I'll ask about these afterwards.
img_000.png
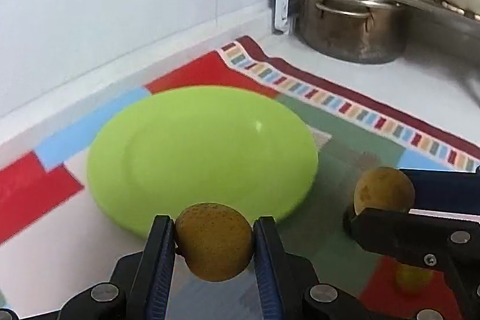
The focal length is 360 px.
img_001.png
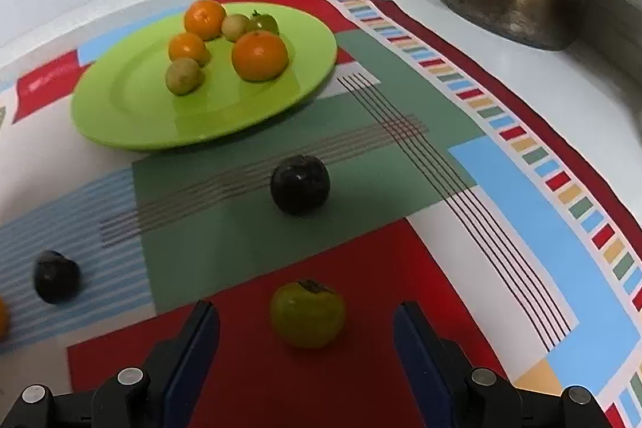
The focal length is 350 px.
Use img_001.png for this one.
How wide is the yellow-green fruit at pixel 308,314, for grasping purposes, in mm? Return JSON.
{"estimate_mm": 29}
